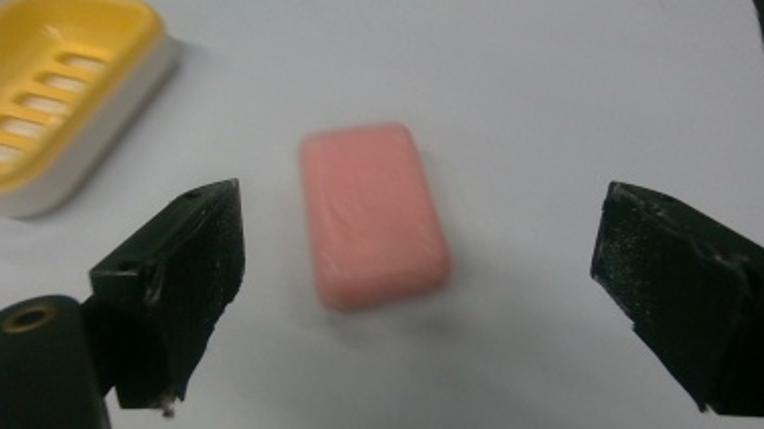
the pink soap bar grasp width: 5 cm
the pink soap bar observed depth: 17 cm
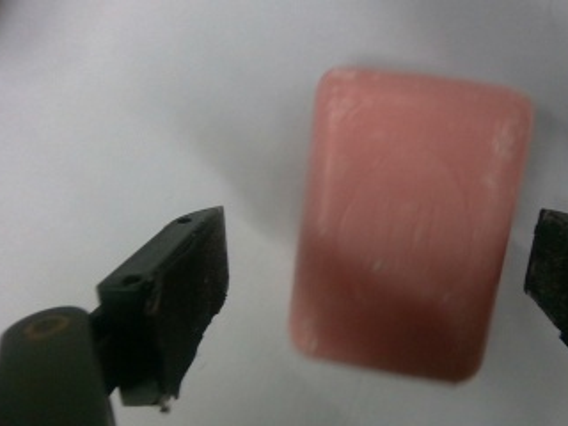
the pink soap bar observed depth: 9 cm
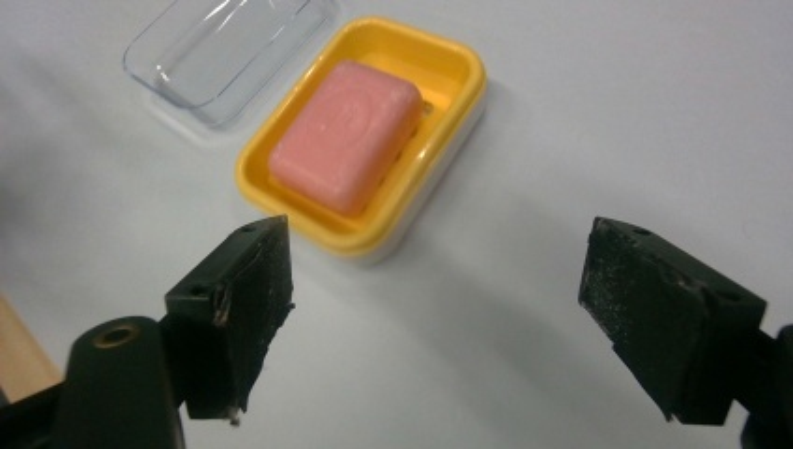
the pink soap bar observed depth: 20 cm
